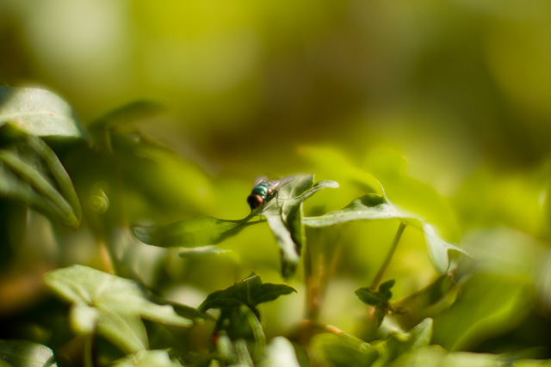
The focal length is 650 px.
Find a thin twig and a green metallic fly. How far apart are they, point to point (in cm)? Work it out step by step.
Thin twig: at (388, 257), depth ≈ 11.0 cm
Green metallic fly: at (265, 191), depth ≈ 10.8 cm
Gap across the image ≈ 2.4 cm
Depth gap = 11.0 - 10.8 = 0.2 cm
Distance = √(gap across the image² + depth gap²) = √(2.4² + 0.2²) = 2.4 cm
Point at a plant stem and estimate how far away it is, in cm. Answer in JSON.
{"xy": [309, 284], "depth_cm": 11.1}
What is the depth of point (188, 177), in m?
0.128
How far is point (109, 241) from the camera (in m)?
0.123
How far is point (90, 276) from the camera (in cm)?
9.5
